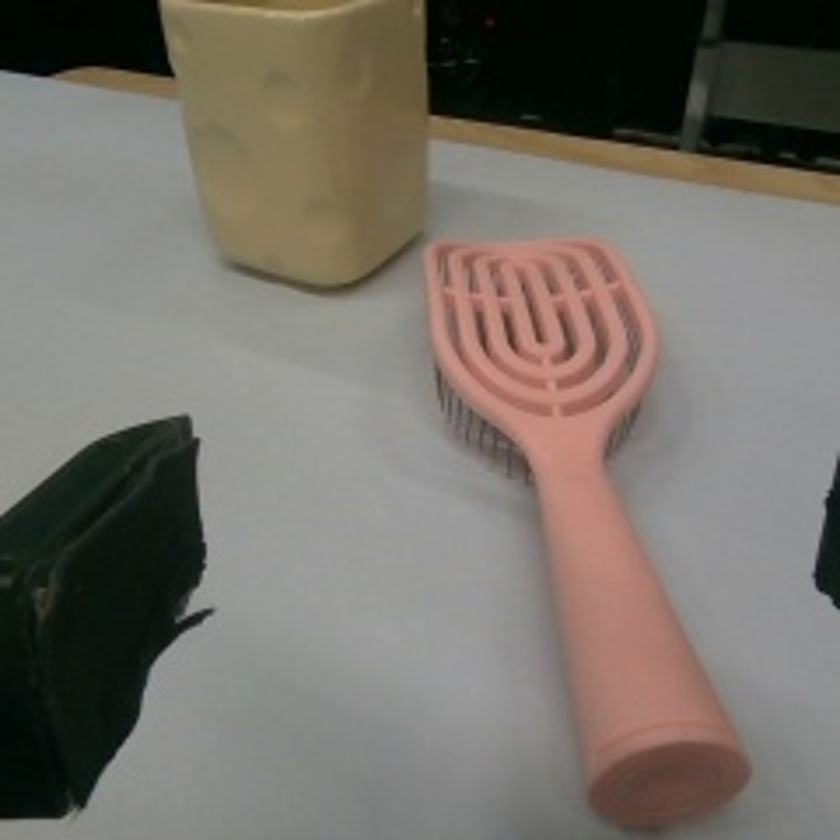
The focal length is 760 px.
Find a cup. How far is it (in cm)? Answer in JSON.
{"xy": [302, 75], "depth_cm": 26.6}
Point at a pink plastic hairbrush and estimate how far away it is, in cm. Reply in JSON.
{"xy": [540, 316], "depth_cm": 25.5}
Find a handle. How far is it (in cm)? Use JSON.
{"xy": [663, 750], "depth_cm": 13.5}
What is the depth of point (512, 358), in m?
0.238
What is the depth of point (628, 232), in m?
0.369
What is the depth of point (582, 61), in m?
1.672
